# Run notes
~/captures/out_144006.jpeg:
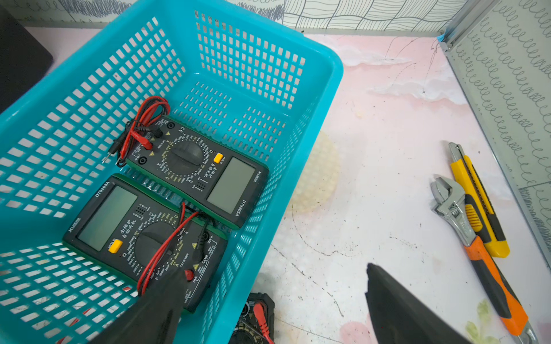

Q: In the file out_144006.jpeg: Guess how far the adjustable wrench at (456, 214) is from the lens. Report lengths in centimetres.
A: 27.2
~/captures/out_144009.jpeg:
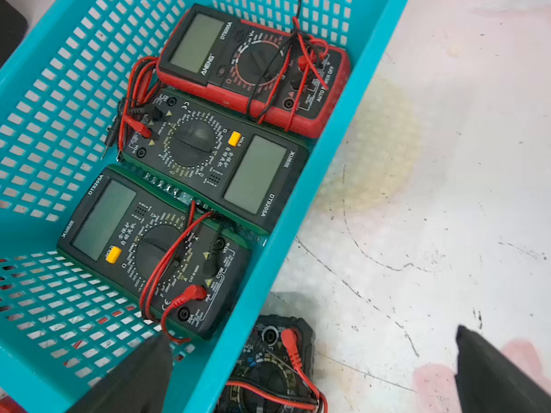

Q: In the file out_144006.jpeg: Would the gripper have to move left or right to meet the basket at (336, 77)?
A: right
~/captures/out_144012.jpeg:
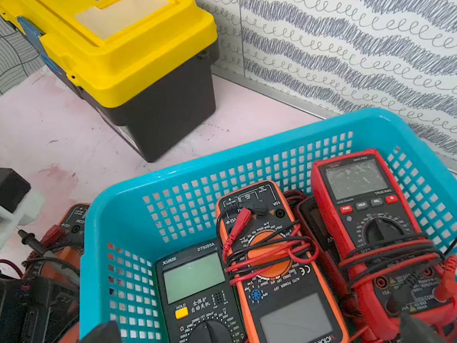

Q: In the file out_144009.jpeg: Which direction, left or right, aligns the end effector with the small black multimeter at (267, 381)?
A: left
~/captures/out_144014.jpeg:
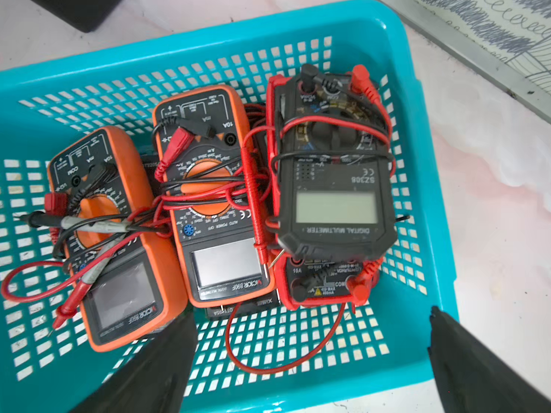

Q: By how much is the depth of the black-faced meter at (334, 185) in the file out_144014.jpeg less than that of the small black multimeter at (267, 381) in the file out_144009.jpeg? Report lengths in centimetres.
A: 7.6
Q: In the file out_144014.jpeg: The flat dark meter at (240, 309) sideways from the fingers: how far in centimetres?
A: 7.0 left
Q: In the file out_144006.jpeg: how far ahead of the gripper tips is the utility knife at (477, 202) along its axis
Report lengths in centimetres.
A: 16.3
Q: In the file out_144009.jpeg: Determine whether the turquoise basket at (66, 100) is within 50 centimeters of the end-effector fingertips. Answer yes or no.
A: yes
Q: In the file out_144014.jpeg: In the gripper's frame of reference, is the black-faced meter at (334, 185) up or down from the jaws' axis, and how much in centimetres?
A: 2.4 up
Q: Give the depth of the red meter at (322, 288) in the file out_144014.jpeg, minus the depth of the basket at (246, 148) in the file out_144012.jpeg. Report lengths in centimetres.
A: -14.2
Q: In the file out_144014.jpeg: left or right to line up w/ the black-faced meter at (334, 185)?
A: right
